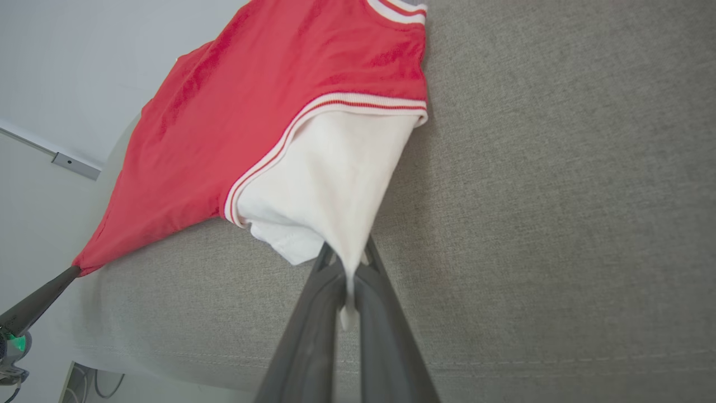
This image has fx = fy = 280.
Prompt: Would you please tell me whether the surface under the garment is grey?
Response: Yes, it is grey.

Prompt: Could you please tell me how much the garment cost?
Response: Sorry, I can't tell its price.

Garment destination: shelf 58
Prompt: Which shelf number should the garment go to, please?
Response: Shelf 58, please.

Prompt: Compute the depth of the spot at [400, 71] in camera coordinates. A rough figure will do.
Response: About 16 centimetres

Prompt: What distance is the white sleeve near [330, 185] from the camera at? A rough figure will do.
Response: About 12 centimetres

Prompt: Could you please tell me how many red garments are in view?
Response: There is one red garment in view.

